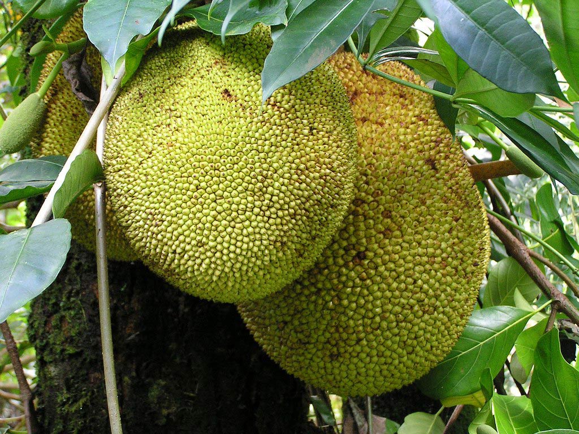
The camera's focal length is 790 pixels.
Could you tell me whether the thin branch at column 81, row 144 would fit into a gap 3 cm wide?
yep
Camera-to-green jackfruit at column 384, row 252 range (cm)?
approx. 90.1 cm
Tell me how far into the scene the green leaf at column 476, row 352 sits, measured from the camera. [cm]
approx. 97.1 cm
